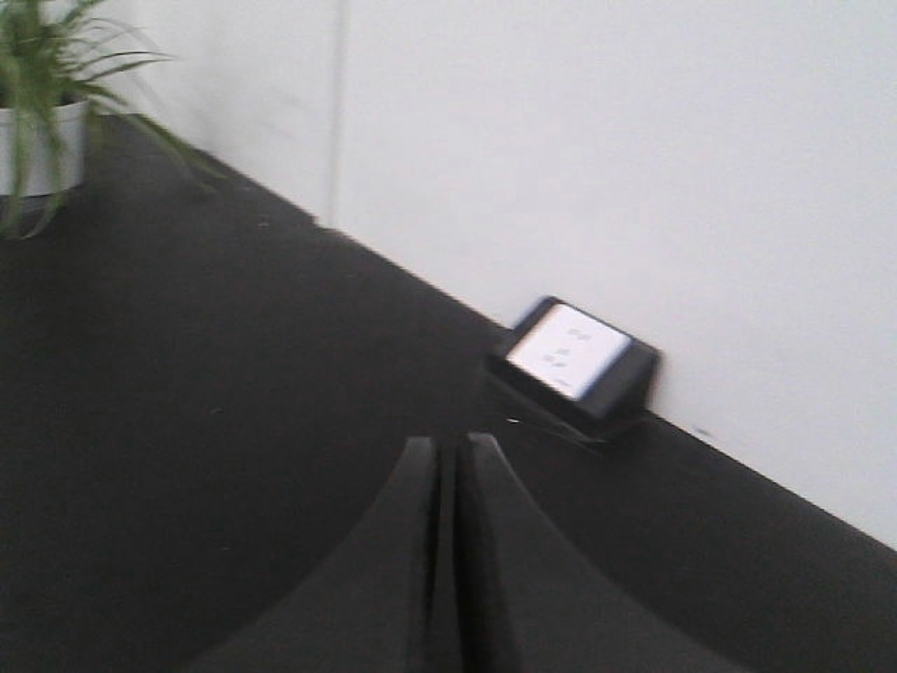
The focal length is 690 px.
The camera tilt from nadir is 60 deg.
